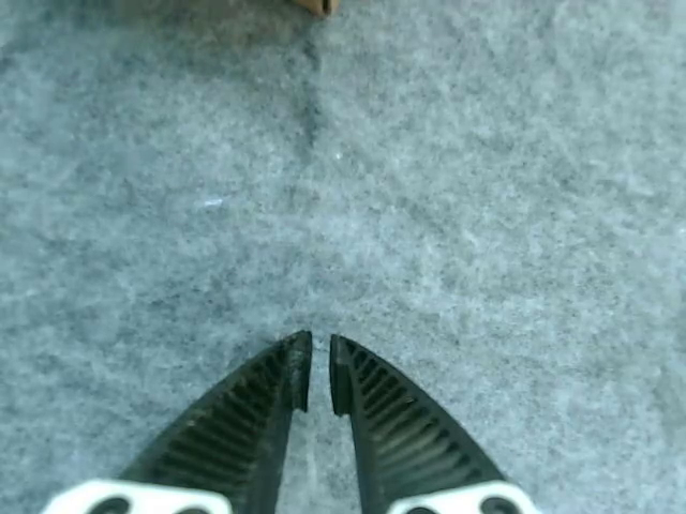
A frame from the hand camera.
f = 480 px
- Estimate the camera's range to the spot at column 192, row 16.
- 0.142 m.
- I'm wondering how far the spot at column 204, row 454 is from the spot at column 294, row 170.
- 0.080 m.
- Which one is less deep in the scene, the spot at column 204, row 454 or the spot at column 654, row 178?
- The spot at column 204, row 454.
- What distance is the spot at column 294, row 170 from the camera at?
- 0.137 m.
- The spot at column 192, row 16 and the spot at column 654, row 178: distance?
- 0.147 m.
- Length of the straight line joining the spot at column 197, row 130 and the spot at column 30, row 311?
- 0.065 m.
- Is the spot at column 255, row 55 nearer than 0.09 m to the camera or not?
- No.
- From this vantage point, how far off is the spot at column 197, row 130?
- 0.137 m.
